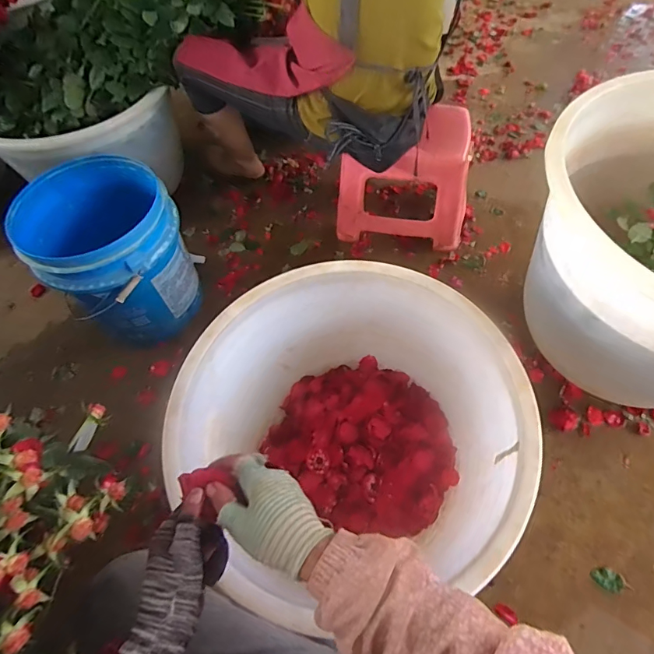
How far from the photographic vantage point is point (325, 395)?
38.63 inches

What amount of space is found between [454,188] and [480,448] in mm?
632

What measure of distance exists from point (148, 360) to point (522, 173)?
1.228m

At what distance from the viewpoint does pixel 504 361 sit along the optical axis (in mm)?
700

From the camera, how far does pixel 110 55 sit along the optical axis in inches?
41.45

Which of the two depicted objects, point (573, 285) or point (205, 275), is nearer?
point (573, 285)

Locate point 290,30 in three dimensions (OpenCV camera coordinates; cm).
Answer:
(-7.8, -63.2, 91.8)

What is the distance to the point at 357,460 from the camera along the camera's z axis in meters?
0.909

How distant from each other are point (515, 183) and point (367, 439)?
3.141 feet

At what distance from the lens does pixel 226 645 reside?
0.495 m

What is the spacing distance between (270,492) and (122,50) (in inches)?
43.29

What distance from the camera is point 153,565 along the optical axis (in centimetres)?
41.4

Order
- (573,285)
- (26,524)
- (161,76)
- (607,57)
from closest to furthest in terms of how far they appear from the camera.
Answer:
(26,524), (573,285), (161,76), (607,57)

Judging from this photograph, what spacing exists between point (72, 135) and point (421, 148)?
820 millimetres

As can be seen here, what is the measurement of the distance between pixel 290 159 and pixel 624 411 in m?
1.183

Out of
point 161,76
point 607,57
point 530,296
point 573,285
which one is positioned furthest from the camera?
point 607,57

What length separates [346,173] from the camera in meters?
1.103

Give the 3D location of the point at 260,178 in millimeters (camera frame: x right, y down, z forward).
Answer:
(-208, -469, 1393)

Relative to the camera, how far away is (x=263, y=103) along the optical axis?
1025 mm

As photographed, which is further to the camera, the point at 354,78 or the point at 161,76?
the point at 161,76

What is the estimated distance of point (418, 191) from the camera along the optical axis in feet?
4.492

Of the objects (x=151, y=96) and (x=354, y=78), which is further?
(x=151, y=96)

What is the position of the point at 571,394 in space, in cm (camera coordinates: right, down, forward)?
(58.0, 15.9, 103.6)
